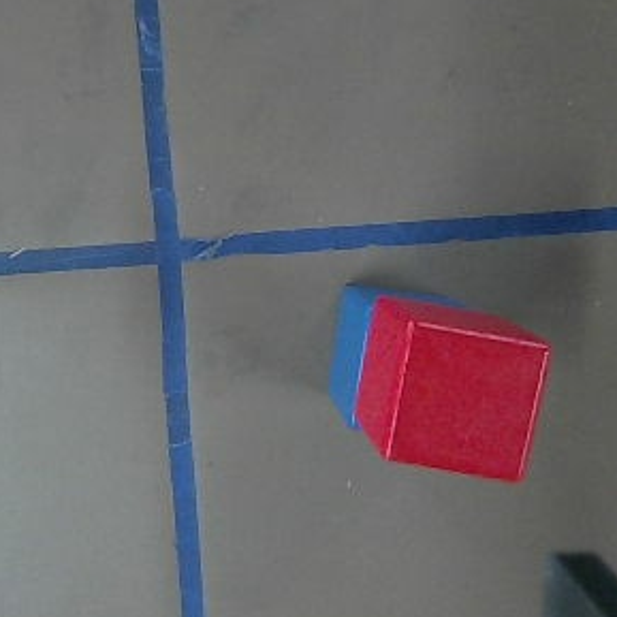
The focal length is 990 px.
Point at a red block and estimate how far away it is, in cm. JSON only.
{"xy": [449, 398], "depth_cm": 32.9}
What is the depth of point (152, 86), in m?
0.412
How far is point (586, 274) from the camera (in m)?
0.420
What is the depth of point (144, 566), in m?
0.433
